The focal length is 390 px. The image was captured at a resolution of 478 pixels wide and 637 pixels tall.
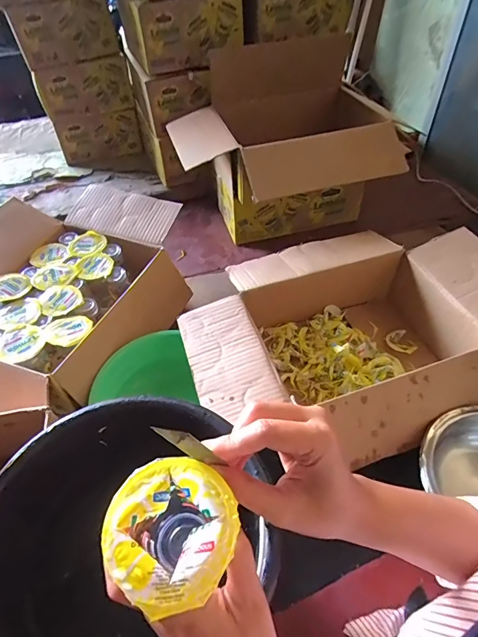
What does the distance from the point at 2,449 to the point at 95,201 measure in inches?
20.32

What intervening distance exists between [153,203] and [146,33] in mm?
369

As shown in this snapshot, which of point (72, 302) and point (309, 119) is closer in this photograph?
point (72, 302)

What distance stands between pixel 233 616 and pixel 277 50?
1041mm

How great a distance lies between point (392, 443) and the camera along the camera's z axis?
22.49 inches

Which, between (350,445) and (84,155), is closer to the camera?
(350,445)

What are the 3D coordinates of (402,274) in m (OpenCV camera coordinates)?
(0.316, -0.086, 0.750)

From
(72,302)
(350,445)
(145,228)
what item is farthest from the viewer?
(145,228)

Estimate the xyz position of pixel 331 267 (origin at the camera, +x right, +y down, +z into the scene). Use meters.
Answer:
(0.176, -0.097, 0.742)

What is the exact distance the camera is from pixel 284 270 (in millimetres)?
720

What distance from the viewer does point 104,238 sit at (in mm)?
803

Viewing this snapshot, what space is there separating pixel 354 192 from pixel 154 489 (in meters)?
0.86

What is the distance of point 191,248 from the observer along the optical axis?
97.6 centimetres

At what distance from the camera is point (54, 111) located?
1071mm

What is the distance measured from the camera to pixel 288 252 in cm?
77.5

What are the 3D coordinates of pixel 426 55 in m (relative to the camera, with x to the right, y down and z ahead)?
(0.834, -1.170, 1.733)

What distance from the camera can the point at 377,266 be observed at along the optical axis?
2.443 ft

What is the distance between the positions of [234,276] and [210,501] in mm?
533

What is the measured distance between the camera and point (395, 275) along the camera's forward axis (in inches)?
29.57

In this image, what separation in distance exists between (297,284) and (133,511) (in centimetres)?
64.8

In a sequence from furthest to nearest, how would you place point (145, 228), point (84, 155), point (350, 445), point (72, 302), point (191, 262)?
point (84, 155)
point (191, 262)
point (145, 228)
point (72, 302)
point (350, 445)

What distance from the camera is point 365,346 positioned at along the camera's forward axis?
0.73m

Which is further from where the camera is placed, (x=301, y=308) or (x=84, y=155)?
(x=84, y=155)
